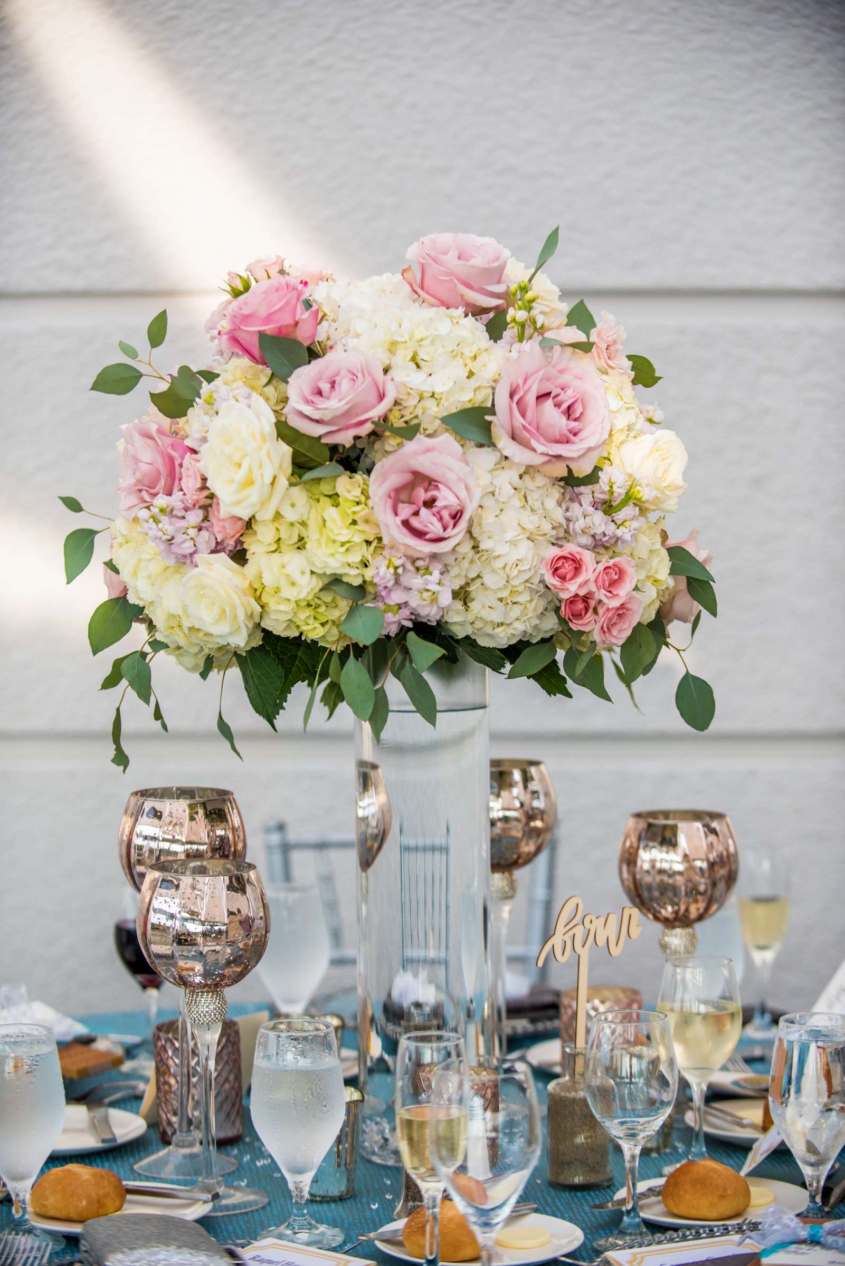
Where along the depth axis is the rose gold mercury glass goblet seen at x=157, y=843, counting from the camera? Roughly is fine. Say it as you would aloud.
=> One hundred eighty-six centimetres
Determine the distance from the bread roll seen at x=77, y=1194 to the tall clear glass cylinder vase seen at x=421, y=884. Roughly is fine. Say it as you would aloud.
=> Forty-one centimetres
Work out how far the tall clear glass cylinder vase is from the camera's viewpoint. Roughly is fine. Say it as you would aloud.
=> One hundred seventy-nine centimetres
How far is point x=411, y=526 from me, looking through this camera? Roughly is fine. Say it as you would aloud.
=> One hundred sixty-six centimetres
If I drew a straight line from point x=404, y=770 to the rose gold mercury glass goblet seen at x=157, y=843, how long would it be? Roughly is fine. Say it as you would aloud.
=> Twenty-six centimetres
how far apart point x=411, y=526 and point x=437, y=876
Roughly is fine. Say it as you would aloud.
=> Thirty-five centimetres
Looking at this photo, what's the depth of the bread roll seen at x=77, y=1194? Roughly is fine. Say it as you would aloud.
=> One hundred sixty-five centimetres
